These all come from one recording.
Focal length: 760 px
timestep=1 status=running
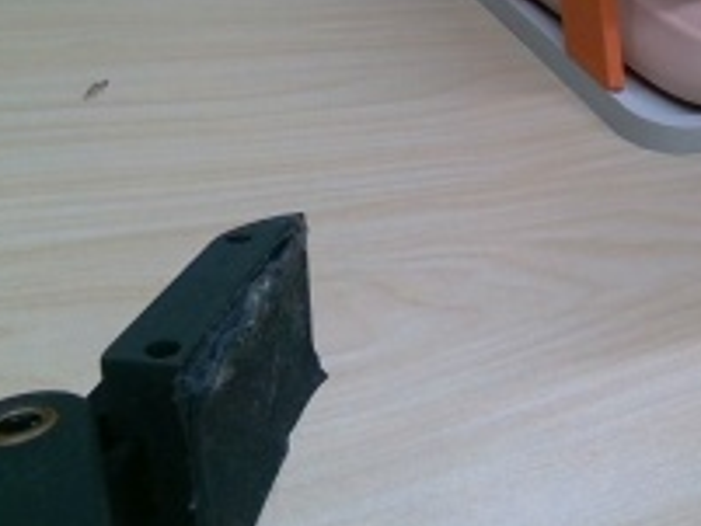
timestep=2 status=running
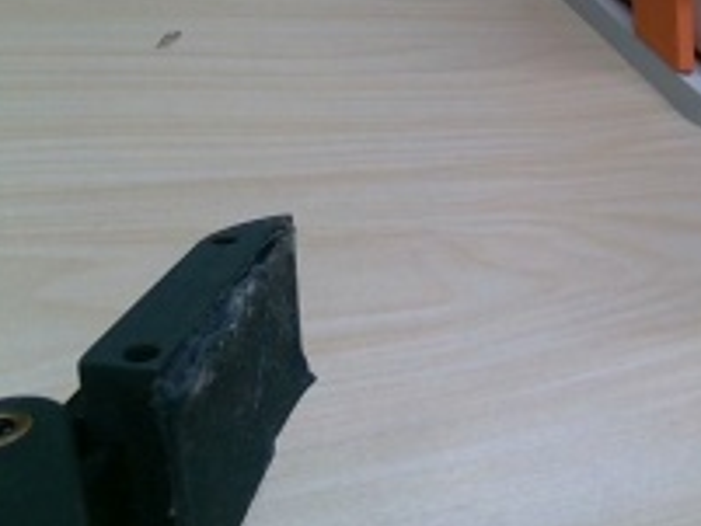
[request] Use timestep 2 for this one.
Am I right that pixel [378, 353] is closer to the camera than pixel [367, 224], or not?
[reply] Yes
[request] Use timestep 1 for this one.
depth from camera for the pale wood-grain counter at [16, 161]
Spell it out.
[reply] Two hundred sixty-four millimetres
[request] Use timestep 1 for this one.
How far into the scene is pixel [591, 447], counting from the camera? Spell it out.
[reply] One hundred seventy-five millimetres
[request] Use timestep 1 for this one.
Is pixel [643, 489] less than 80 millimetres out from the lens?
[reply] No
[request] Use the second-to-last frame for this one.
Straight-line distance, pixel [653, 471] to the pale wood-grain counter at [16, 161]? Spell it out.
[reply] Two hundred sixteen millimetres
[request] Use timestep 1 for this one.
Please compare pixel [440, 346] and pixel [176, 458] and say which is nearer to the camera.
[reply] Pixel [176, 458]
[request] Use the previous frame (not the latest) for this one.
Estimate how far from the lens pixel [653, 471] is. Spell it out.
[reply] One hundred sixty-nine millimetres
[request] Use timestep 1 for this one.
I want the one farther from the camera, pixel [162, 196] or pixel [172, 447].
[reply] Pixel [162, 196]
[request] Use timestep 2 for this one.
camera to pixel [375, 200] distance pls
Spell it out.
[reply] Two hundred twenty-eight millimetres
